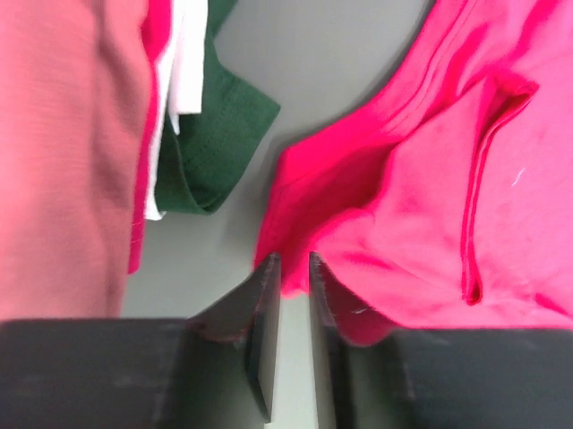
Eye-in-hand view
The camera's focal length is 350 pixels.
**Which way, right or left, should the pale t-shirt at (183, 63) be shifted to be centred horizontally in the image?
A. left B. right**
B. right

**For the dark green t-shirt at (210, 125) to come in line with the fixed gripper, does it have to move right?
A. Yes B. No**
A. Yes

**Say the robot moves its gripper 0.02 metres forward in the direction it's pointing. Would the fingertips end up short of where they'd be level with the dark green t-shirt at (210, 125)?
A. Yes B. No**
A. Yes

